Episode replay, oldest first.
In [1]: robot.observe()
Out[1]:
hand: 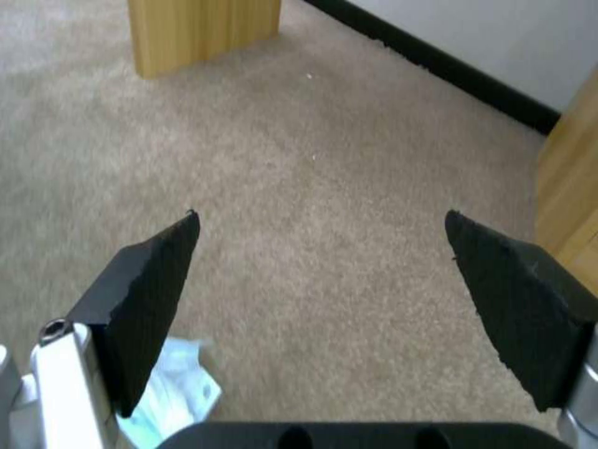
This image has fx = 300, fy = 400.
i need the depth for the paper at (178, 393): Looks like 22.1 cm.
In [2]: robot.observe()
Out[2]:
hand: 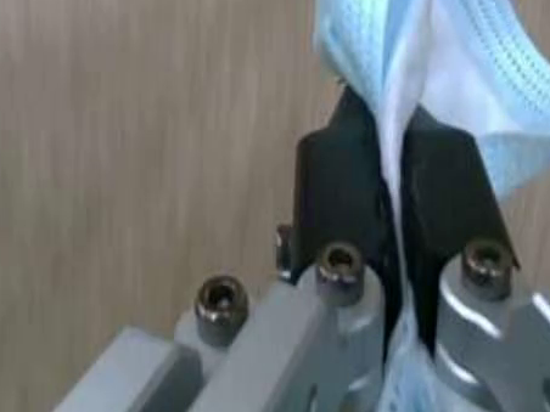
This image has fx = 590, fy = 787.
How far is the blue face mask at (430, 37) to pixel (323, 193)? My estimate is 3.9 cm.
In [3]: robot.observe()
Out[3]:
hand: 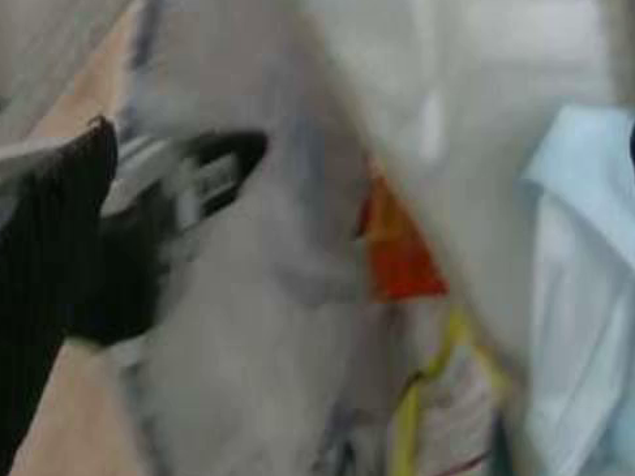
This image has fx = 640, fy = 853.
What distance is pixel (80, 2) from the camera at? Approximately 82.2 cm.
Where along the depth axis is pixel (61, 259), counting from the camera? Somewhere near 9.9 cm.
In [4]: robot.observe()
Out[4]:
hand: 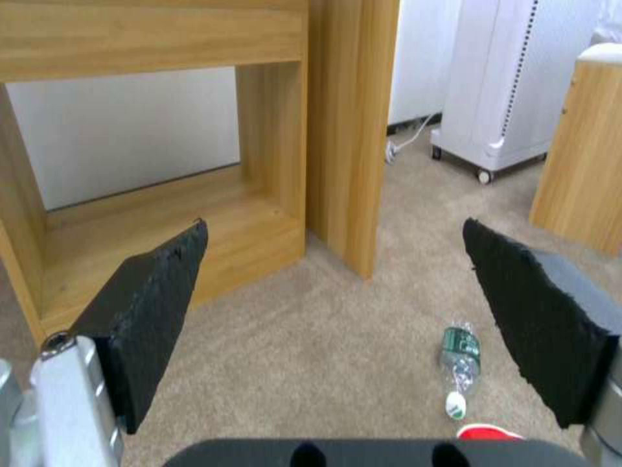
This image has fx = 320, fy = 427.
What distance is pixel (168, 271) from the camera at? Maybe 8.9 cm.
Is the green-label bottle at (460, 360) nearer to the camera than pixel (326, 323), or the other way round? The closer one is the green-label bottle at (460, 360).
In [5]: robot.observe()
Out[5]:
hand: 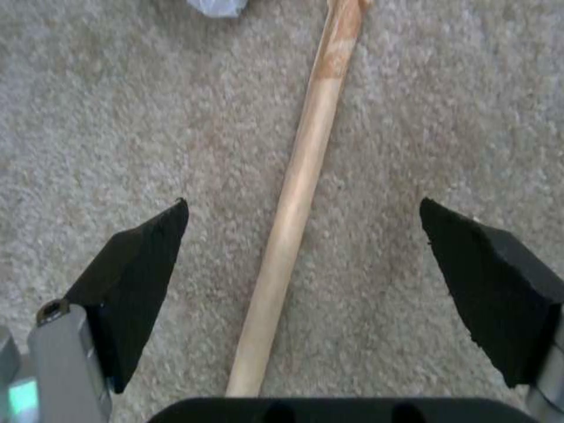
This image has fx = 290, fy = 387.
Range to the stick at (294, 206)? The stick at (294, 206) sits about 12.9 cm away.
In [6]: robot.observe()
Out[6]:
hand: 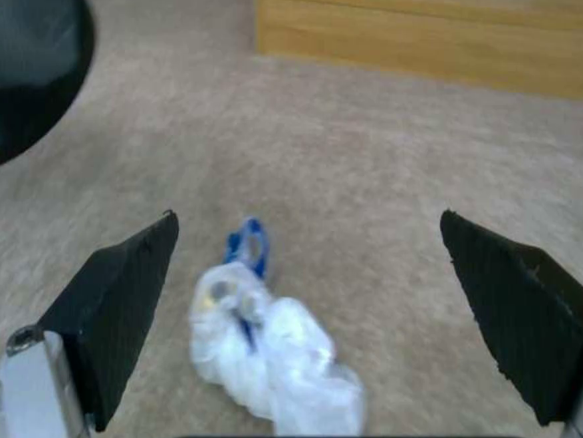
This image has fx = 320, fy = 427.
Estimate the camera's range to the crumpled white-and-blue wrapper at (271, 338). Looks like 19.5 cm.
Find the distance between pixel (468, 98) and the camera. Estimated at 47.2 cm.
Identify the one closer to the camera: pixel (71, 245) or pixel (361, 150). Pixel (71, 245) is closest.
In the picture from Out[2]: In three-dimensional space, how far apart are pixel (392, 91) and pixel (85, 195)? The distance is about 15.3 cm.
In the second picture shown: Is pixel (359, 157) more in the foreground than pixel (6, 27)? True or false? True
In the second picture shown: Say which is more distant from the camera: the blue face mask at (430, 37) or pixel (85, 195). It would be pixel (85, 195).
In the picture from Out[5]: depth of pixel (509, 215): Approximately 12.8 cm.
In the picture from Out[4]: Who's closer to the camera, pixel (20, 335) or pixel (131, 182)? Pixel (20, 335) sits closer.
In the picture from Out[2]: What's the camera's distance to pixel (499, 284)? Close to 9.1 cm.
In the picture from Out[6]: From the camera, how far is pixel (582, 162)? Roughly 38.2 cm from the viewpoint.
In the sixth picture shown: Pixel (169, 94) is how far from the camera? The depth is 46.2 cm.
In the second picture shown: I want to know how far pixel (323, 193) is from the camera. The depth is 11.3 cm.
